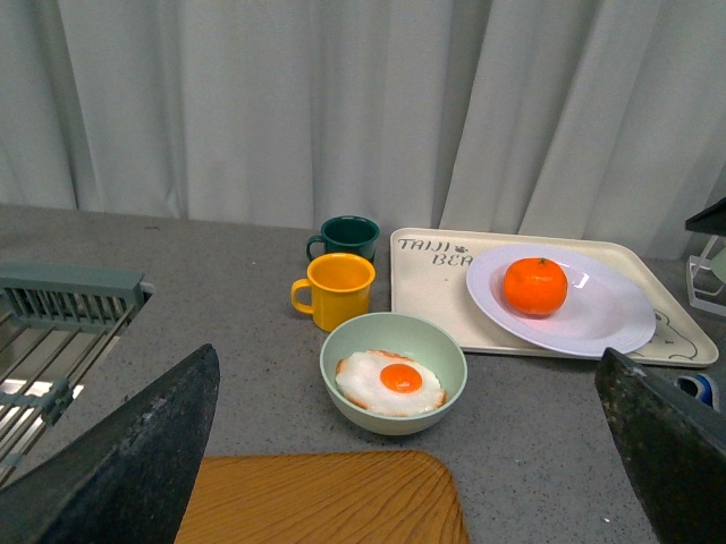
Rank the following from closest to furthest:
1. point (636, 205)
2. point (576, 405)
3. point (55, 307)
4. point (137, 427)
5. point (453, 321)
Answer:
1. point (137, 427)
2. point (576, 405)
3. point (453, 321)
4. point (55, 307)
5. point (636, 205)

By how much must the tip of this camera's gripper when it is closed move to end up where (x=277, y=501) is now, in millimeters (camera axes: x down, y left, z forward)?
(153, 75, 244)

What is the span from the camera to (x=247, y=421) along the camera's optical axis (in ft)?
1.38

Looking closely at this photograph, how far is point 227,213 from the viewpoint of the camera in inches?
29.33

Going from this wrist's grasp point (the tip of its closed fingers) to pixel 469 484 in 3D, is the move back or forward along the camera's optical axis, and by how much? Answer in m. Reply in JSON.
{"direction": "forward", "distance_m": 0.277}

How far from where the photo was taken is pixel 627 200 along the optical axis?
2.226 ft

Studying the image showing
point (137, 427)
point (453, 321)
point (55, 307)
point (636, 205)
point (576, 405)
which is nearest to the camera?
point (137, 427)

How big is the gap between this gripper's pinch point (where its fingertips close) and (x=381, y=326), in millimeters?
376

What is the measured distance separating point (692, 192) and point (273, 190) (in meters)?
0.62

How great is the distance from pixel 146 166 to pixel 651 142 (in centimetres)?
74.4

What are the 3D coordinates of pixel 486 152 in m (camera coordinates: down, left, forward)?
(-0.182, -0.178, 0.649)

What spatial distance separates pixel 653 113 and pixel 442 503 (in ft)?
1.89

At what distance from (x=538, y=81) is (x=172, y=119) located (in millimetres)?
524

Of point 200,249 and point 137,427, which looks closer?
point 137,427

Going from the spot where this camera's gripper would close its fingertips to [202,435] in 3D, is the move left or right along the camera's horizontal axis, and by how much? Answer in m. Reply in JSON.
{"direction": "left", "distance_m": 0.043}

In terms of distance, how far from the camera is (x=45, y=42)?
0.63 m

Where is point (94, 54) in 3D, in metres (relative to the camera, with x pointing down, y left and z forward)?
(-0.303, 0.362, 0.607)

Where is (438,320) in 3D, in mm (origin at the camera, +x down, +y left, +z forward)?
(51, -94, 561)

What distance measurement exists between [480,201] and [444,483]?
452 millimetres

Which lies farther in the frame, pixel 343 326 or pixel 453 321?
pixel 453 321

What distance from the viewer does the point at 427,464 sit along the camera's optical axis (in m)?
0.38

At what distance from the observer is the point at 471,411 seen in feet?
1.46

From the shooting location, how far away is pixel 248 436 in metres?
0.41

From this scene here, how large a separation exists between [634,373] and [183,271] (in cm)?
62.2

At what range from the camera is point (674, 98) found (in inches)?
23.13

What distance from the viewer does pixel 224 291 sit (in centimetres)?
59.3
